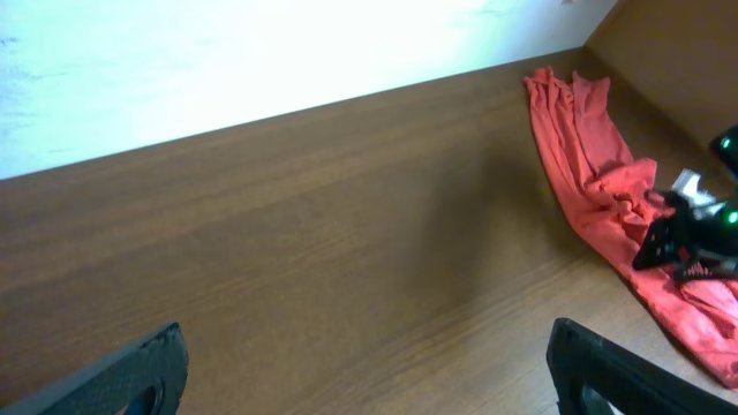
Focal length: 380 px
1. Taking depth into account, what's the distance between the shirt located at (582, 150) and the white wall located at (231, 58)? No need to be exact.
Best guess: 62 cm.
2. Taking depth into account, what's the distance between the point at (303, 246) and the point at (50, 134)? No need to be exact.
Best guess: 32 cm.
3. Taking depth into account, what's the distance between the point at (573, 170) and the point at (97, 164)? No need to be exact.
Best guess: 74 cm.
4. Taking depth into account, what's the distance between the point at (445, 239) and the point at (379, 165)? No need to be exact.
Best guess: 15 cm.
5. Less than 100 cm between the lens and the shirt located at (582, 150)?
Yes
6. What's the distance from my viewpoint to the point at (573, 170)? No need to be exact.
Close to 66 cm.
